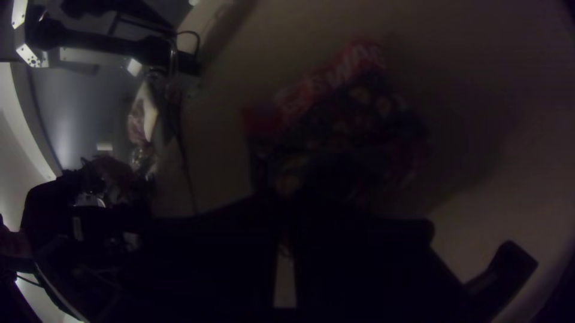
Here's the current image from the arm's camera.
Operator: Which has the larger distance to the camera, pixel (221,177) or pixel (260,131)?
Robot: pixel (221,177)
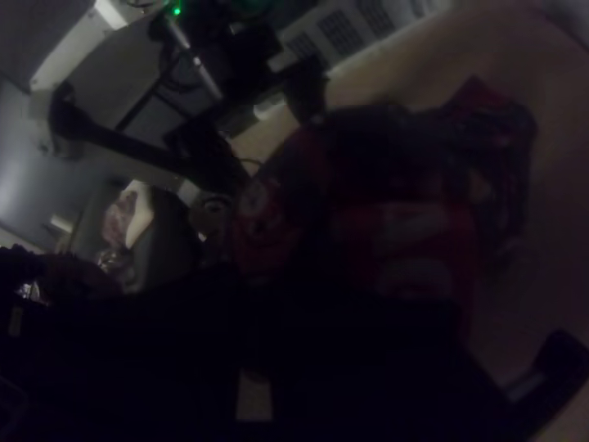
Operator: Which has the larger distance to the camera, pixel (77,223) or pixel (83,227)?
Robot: pixel (77,223)
